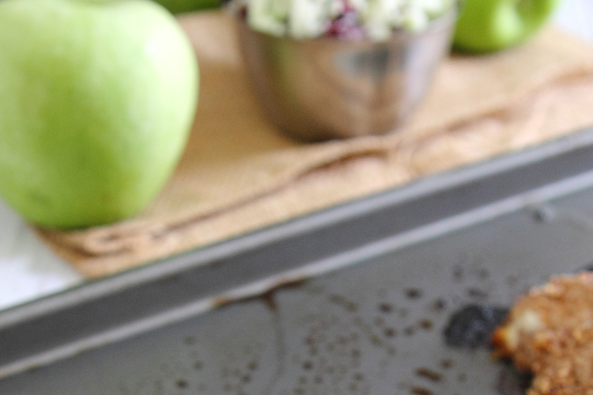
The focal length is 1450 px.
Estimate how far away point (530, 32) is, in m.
0.61
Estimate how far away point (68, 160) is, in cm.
48.6
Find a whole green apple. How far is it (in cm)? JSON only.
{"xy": [77, 104], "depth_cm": 47.5}
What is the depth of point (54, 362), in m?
0.45
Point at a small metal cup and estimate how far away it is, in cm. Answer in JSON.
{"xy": [345, 78], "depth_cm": 52.3}
